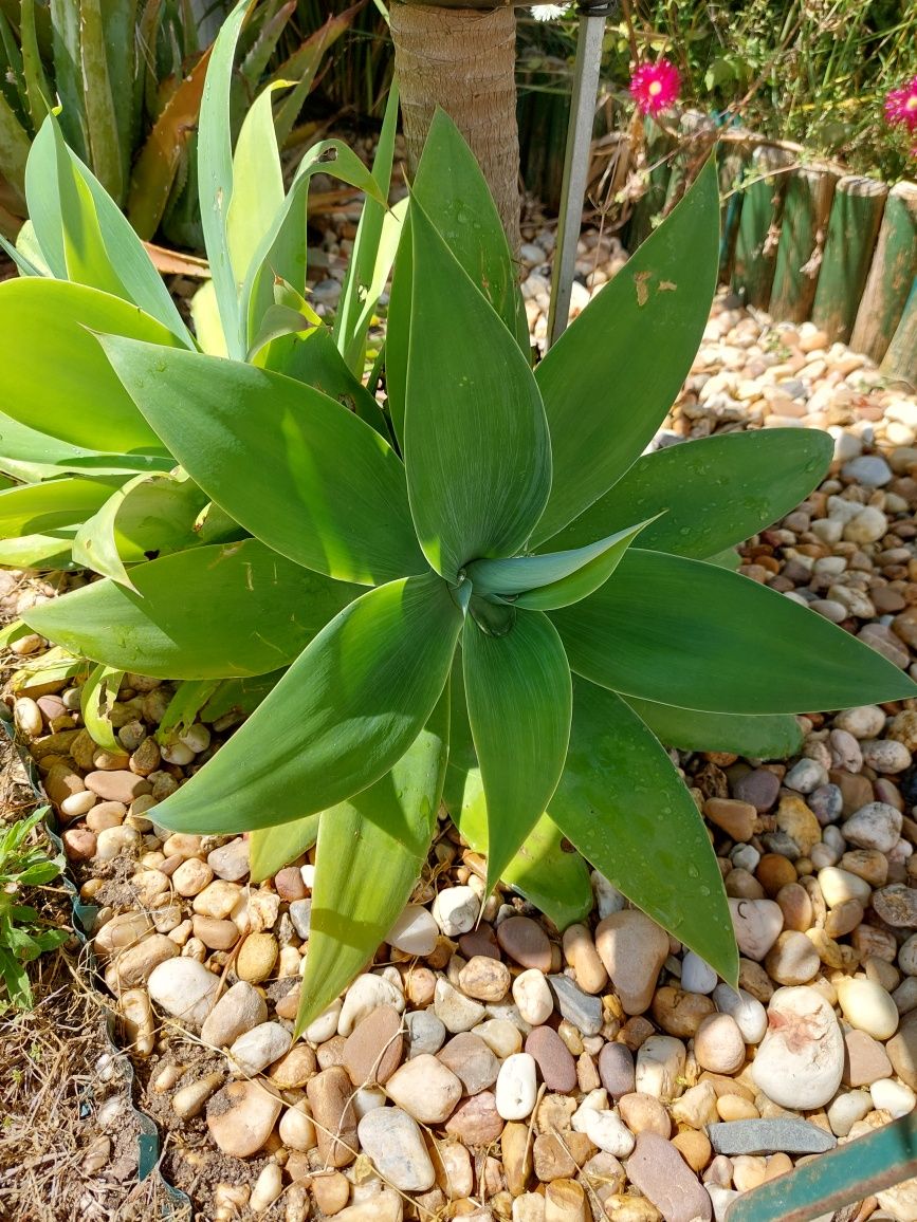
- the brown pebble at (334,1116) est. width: 1.0 inches
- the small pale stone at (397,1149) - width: 1.3 inches
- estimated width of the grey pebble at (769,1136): 0.8 inches
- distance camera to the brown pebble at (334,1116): 31.0 inches
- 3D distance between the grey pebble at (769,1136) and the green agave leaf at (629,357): 18.7 inches
